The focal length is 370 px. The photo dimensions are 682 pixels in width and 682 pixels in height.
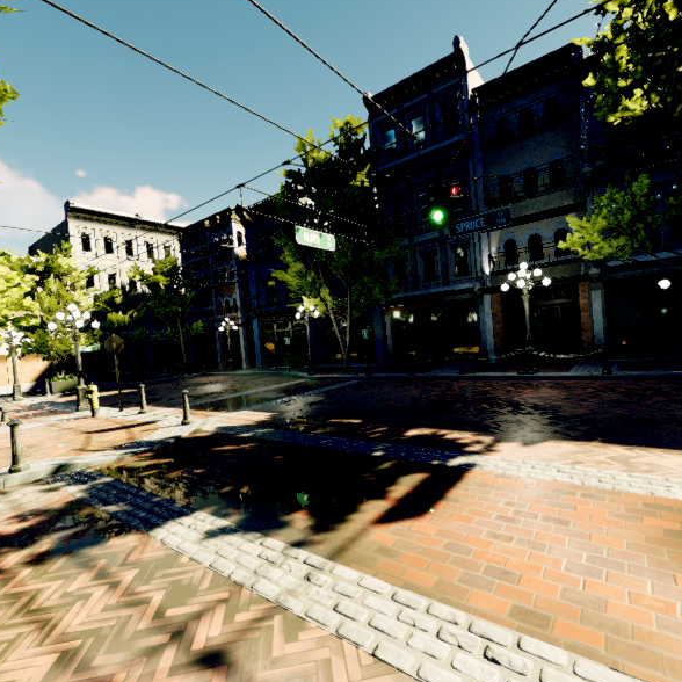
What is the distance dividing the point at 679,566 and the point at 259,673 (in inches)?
120

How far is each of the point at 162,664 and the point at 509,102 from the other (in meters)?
20.3

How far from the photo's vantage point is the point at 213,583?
3018 mm

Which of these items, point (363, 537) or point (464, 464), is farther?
point (464, 464)

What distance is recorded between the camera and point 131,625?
2.63 meters

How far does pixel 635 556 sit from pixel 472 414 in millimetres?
5117

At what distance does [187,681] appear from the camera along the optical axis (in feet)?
7.04

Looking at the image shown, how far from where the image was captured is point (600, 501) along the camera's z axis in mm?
3807

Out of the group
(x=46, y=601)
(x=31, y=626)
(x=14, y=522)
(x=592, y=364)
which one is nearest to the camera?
(x=31, y=626)

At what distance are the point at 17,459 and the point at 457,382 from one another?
11542mm

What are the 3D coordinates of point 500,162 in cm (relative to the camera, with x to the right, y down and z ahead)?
(704, -787, 1653)

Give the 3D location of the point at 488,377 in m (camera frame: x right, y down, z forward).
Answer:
(5.00, 1.24, 12.59)

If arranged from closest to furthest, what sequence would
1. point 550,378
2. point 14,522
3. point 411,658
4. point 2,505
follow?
point 411,658, point 14,522, point 2,505, point 550,378

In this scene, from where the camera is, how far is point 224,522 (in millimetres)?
4040

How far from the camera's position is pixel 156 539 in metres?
3.80

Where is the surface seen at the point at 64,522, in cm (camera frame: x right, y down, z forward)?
(-332, 218, 441)

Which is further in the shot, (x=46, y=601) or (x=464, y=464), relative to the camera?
(x=464, y=464)

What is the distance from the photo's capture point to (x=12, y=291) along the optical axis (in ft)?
22.8

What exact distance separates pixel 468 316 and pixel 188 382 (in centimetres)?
1614

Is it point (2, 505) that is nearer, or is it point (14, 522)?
point (14, 522)

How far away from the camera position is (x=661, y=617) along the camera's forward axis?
90.9 inches

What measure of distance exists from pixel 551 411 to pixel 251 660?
24.1 feet

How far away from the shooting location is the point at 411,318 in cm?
1938
